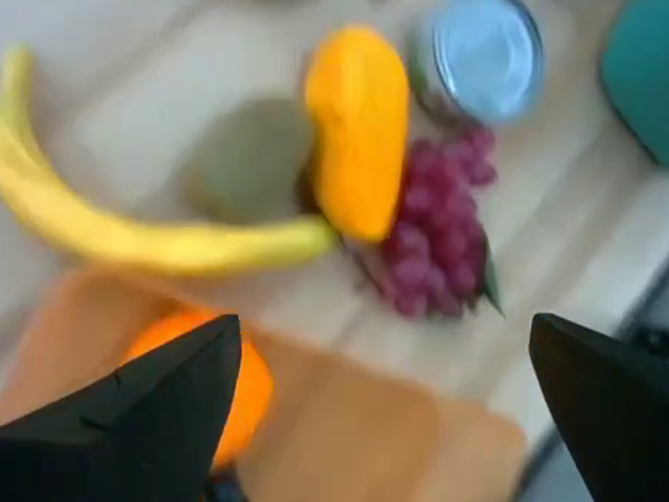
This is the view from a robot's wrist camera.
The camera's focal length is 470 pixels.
- Suppose the orange @ (252,392) gets packed so it sits right over the banana. In the photo, does the orange @ (252,392) move left or right?
= left
- If the box drawn around the banana is expanded until it covers the orange @ (252,392) too, which vertical edge of the box stays where it was, the right or left one?
= left
- Someone behind the camera is looking at the kiwi. Which way should they turn their head to see the orange-yellow mango, left or right?
= right
- From the camera's viewpoint, should the orange-yellow mango be moved right or left to close the sideways gap to the kiwi?
= left
